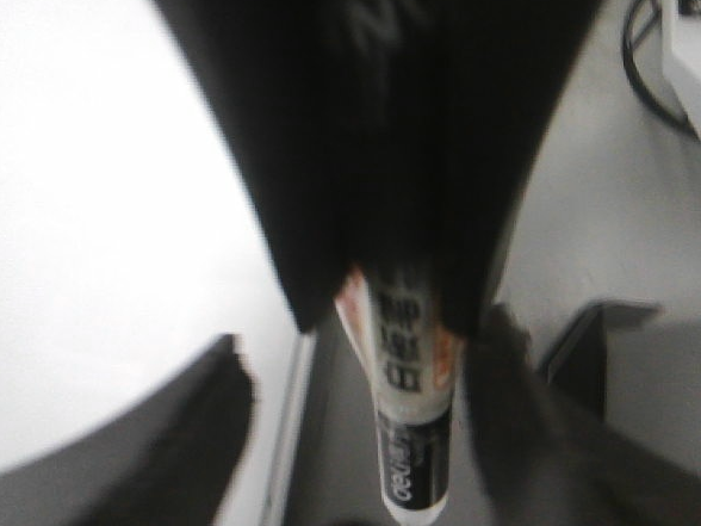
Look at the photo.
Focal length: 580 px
Depth to the marker barrel at (408,424), please. Report lengths in m.
Answer: 0.099
Depth to the spot at pixel (309,298), please. Report lengths in m.
Answer: 0.077
Depth to the spot at pixel (348,320), please. Report lengths in m.
Answer: 0.089
Depth to the spot at pixel (398,443), please. Report lengths in m.
Answer: 0.104
Depth to the spot at pixel (346,217), please. Report lengths in m.
Answer: 0.069
